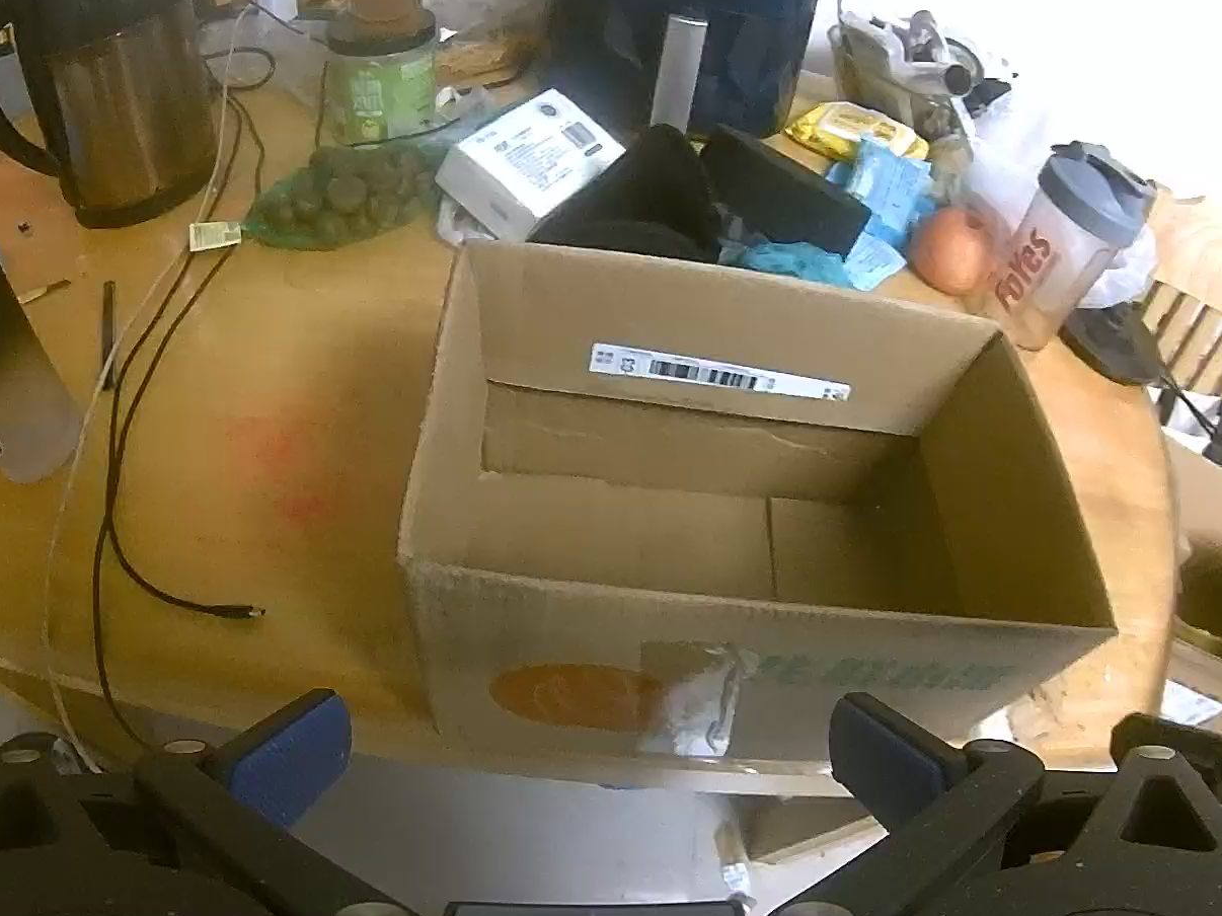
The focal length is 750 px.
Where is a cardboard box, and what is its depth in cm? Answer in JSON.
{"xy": [701, 502], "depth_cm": 41.8}
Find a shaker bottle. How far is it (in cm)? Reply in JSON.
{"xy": [1090, 209], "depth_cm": 40.6}
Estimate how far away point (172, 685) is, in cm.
33.8
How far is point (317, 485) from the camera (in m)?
0.405
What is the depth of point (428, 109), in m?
0.573
